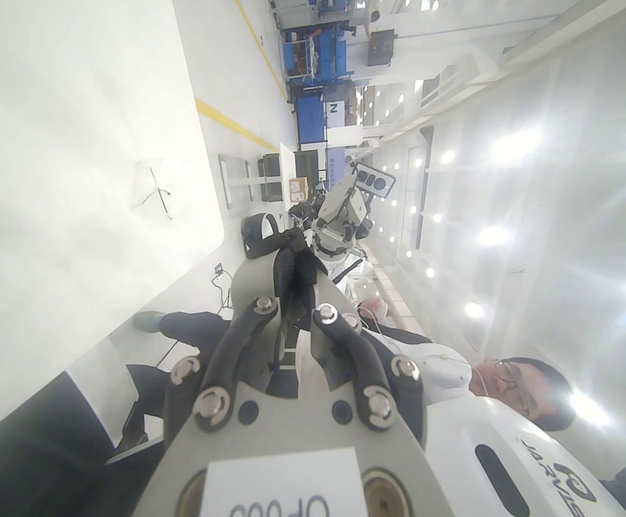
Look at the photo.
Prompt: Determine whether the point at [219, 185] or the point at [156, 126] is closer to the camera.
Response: the point at [156, 126]

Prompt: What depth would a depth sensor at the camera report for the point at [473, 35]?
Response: 166.5 in

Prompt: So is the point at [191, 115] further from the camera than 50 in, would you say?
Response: no

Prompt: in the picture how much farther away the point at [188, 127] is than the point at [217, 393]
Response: 18.1 in

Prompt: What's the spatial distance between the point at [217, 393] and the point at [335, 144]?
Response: 286.9 in

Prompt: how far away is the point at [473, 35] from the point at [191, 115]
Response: 255.7 in

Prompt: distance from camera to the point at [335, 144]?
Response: 253.8 in

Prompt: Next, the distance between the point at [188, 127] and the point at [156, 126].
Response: 4.6 in

